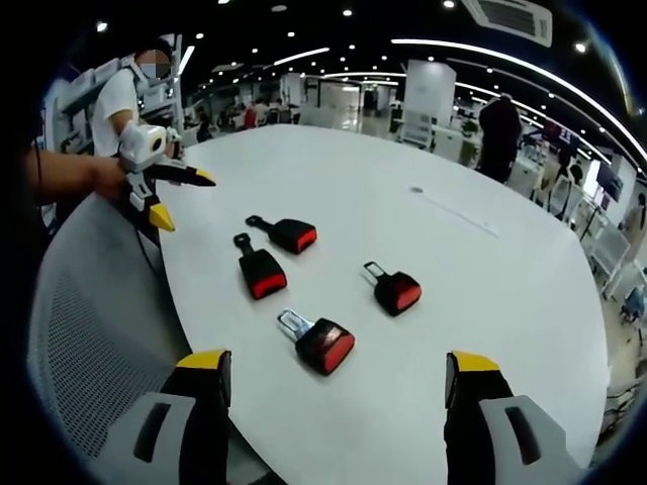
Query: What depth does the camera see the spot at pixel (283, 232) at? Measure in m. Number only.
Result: 0.339
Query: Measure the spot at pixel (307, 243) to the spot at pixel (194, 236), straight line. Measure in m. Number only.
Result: 0.244
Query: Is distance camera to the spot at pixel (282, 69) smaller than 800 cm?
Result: yes
